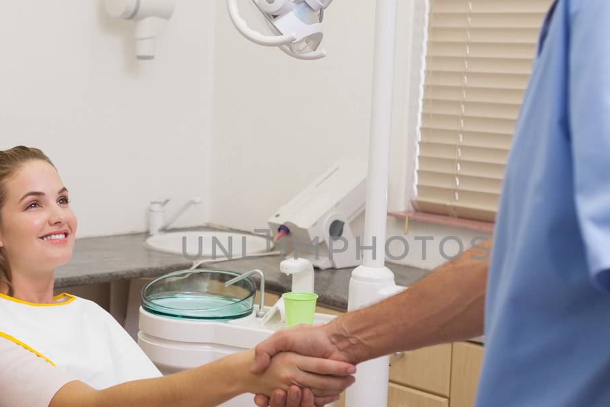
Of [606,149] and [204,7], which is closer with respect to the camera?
[606,149]

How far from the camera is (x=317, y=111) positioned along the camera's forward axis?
350cm

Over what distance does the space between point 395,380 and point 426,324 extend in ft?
4.69

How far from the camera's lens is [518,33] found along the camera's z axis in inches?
117

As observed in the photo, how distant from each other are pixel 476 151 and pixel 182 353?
127 cm

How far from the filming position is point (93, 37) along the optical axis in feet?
11.4

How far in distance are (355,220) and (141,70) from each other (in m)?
1.01

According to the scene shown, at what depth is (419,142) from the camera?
3260 millimetres

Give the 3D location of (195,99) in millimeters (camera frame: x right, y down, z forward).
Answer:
(-429, -405, 3813)

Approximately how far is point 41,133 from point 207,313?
1.31 metres

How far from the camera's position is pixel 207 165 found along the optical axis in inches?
153

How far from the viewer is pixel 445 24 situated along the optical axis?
3156mm

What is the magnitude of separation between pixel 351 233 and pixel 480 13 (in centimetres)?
81

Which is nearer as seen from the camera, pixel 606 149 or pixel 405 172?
pixel 606 149

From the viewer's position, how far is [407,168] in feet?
10.8

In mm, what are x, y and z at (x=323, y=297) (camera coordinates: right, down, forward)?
(54, 271, 2752)

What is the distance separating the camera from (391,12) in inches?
84.5

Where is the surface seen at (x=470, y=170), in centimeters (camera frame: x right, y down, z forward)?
(54, -11, 313)

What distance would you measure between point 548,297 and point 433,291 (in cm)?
59

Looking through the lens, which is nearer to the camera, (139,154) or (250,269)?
(250,269)

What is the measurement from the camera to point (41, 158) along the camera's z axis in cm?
204

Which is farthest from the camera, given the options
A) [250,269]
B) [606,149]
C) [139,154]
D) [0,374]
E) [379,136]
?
[139,154]

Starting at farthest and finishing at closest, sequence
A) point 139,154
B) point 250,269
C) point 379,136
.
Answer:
point 139,154 → point 250,269 → point 379,136
